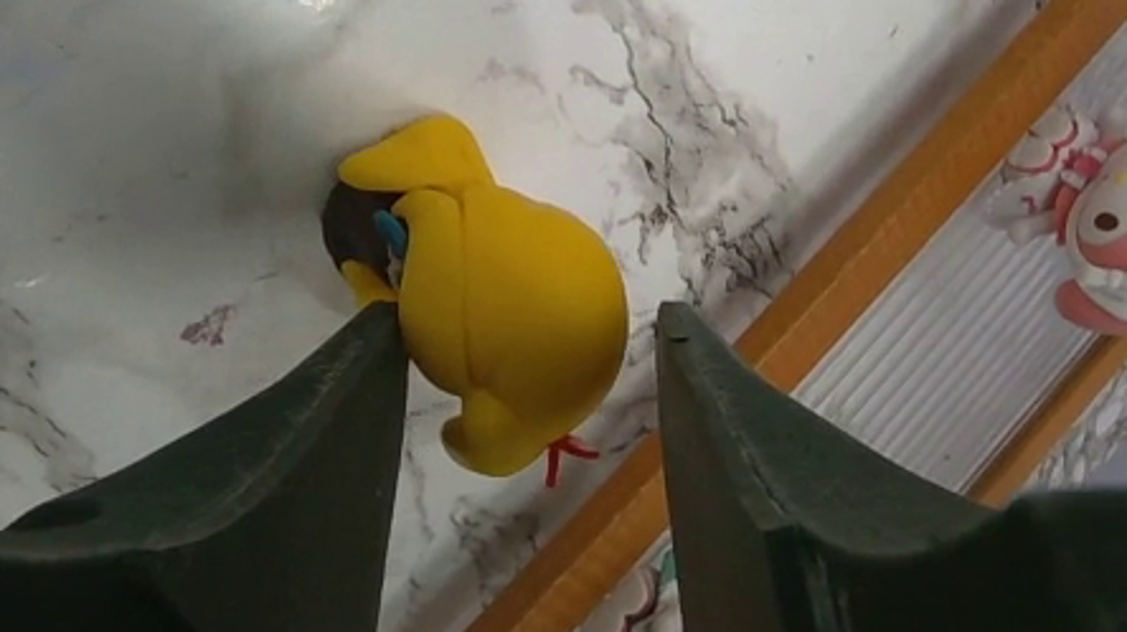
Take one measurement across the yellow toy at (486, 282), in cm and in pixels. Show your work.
Actual size ≈ 5.6 cm
Opposite edges: (394, 130), (575, 427)
Size in the image = sqrt((575 - 394)^2 + (427 - 130)^2) = 348 px
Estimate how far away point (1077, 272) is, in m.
0.229
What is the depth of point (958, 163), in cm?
23.2
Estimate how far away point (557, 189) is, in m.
0.195
